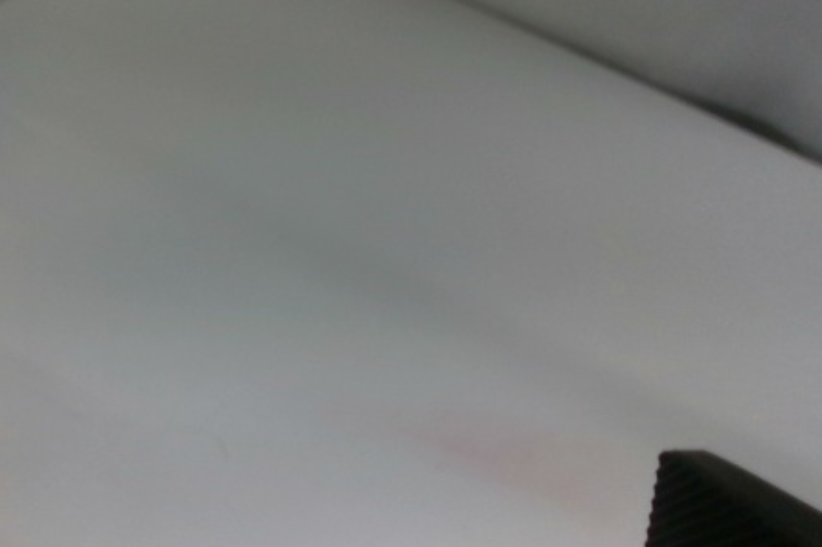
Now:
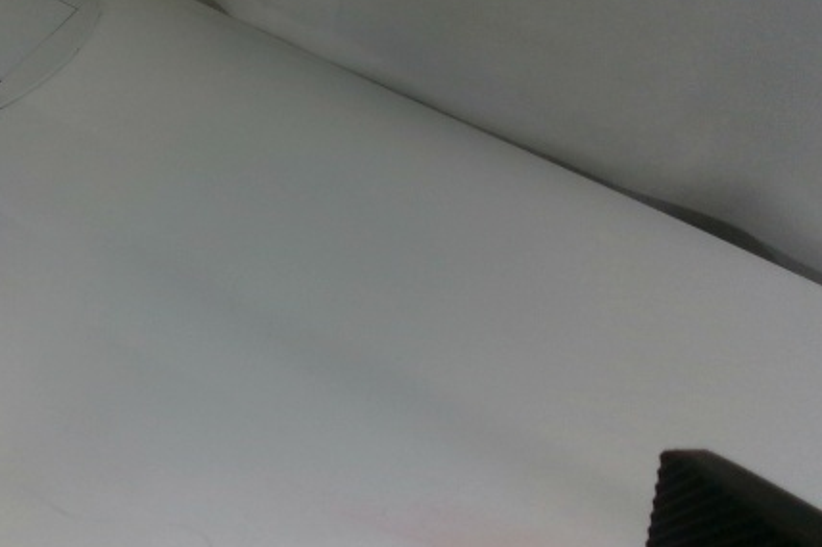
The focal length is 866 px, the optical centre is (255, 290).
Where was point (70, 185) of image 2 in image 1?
[74, 82]
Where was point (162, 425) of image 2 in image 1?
[174, 328]
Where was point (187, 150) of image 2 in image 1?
[195, 45]
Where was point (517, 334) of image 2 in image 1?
[536, 235]
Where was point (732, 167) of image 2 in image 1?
[767, 59]
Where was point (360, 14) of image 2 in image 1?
out of view
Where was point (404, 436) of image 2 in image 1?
[419, 338]
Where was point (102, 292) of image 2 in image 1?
[110, 194]
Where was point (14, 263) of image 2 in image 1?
[19, 165]
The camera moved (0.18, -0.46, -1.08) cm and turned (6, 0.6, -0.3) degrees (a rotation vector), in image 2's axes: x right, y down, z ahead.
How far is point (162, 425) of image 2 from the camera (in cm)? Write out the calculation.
Same point in image 1: (174, 328)
Lens distortion: small
Without the rotation = (174, 328) rotated by (-6, -0.6, 0.3) degrees = (164, 419)
Disparity in y = 419 - 425 = -6 px, too small to triangulate
Depth by eye ≈ 47.1 cm
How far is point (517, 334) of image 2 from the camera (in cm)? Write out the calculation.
Same point in image 1: (536, 235)
Lens distortion: small
Without the rotation = (536, 235) rotated by (-6, -0.6, 0.3) degrees = (526, 327)
Disparity in x = 526 - 517 = 9 px, too small to triangulate
Depth by eye ≈ 51.0 cm
